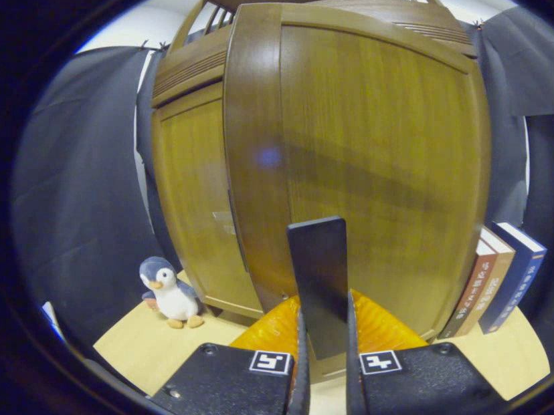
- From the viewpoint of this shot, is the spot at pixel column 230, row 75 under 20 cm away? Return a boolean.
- true
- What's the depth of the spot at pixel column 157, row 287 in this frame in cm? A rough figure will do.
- 45 cm
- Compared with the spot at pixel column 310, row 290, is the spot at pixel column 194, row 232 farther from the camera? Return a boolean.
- true
